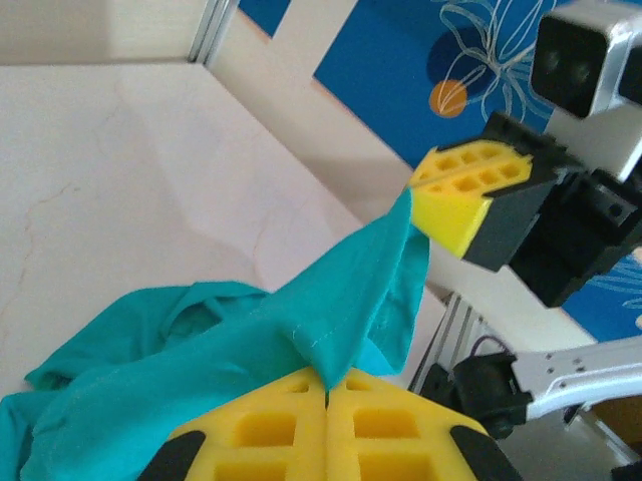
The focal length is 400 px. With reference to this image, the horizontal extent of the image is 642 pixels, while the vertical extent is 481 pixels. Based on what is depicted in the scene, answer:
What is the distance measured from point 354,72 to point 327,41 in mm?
76

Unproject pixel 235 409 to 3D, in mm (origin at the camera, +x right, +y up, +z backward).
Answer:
(-16, -31, -71)

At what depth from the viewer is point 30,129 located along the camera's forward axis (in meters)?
0.49

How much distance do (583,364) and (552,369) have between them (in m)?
0.03

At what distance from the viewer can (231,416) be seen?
6.8cm

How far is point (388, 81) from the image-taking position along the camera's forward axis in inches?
27.28

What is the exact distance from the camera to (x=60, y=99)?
0.54 meters

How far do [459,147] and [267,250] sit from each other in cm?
40.8

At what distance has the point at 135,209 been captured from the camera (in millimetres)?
499

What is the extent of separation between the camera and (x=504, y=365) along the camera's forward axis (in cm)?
45.7

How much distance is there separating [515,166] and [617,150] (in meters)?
0.05

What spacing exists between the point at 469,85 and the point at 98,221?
0.58 meters

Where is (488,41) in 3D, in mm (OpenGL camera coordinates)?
(256, 306, -602)

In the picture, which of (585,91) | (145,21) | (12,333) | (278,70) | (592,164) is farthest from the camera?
(278,70)

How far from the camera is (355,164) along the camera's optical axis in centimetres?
78.1

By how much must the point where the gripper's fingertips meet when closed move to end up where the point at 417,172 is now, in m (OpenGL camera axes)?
(0.047, 0.069, -0.105)

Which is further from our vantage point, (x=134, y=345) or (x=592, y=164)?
(x=134, y=345)

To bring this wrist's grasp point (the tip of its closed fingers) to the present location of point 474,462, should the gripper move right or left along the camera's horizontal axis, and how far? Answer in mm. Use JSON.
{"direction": "right", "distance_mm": 20}

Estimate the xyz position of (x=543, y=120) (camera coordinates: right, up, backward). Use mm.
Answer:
(344, 185, -607)

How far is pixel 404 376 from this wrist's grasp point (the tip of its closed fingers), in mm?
516

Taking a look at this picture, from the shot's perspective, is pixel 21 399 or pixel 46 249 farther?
pixel 46 249

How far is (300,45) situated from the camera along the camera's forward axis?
0.74m

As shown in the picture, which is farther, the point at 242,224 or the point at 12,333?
the point at 242,224

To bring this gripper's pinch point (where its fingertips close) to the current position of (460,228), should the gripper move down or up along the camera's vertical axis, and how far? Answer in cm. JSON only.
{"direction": "up", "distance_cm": 4.0}

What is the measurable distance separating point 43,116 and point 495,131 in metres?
0.55

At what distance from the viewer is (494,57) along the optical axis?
0.61 meters

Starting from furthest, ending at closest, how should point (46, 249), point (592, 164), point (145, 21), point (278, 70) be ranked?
point (278, 70)
point (145, 21)
point (46, 249)
point (592, 164)
